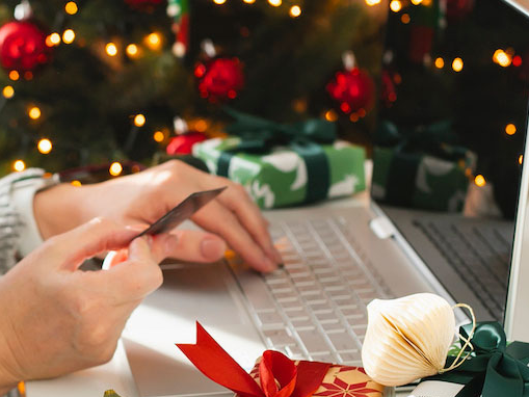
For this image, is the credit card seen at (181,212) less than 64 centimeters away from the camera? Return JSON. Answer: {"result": false}
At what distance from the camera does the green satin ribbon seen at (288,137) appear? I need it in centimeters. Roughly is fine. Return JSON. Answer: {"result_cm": 129}
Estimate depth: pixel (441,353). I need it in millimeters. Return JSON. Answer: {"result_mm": 862}
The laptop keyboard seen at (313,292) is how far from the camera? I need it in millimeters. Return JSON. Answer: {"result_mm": 1106}
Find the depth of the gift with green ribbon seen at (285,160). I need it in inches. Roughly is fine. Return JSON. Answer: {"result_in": 49}
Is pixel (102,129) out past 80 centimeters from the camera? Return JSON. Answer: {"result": true}
